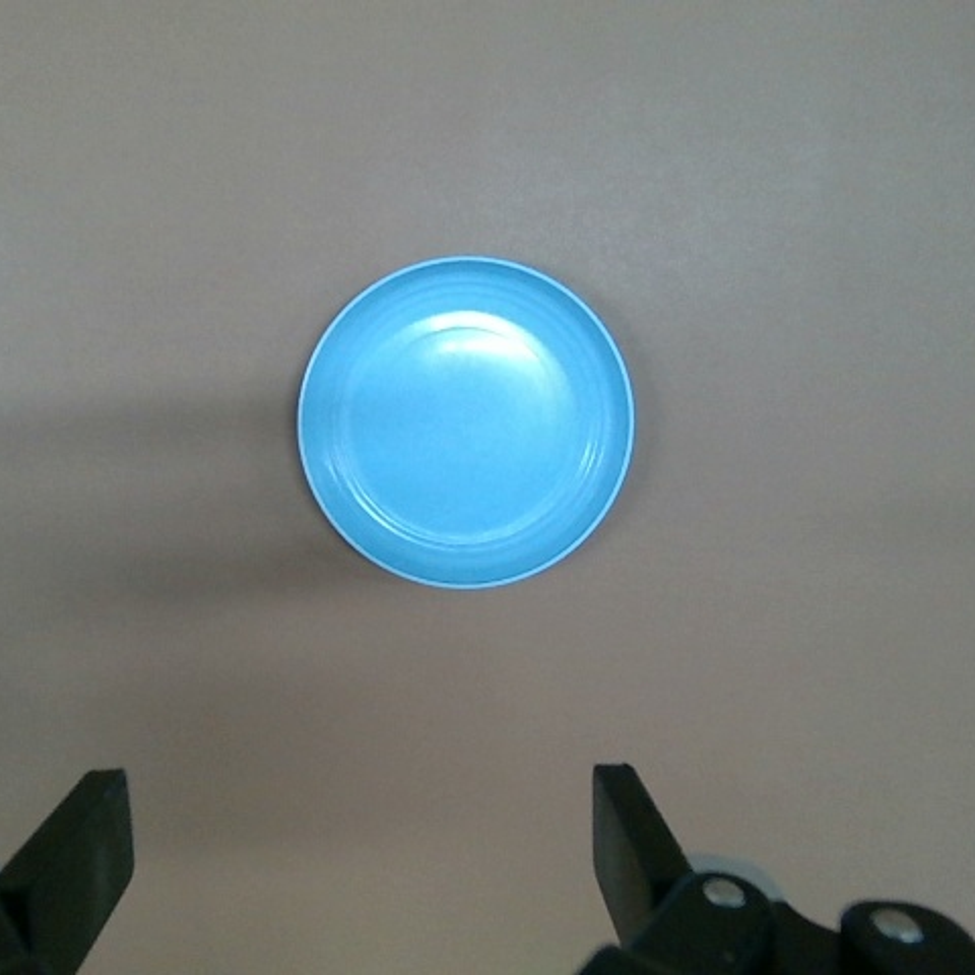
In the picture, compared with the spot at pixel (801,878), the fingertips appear higher.
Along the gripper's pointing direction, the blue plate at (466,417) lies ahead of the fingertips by 0.324 metres.
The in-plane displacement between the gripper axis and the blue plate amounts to 0.045 metres right and 0.067 metres up.
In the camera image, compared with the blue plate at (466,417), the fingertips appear lower.
